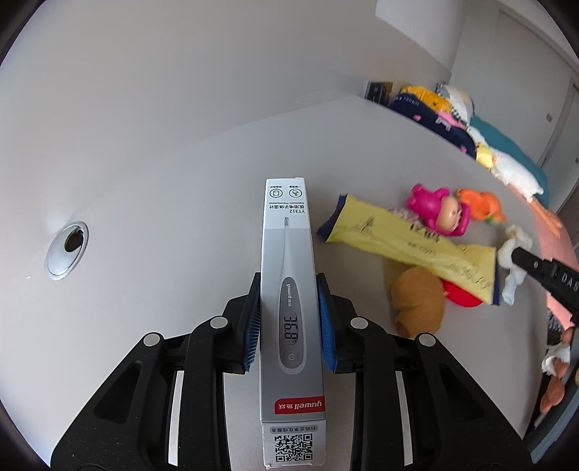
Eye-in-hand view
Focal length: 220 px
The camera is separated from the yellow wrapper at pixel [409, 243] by 13.2 centimetres.
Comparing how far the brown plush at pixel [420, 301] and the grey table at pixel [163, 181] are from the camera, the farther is the grey table.
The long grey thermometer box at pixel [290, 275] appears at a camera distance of 10.4 centimetres.
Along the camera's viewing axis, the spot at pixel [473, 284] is 10.7 centimetres out.
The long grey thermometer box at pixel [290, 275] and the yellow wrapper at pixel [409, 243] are 8.4 centimetres apart.
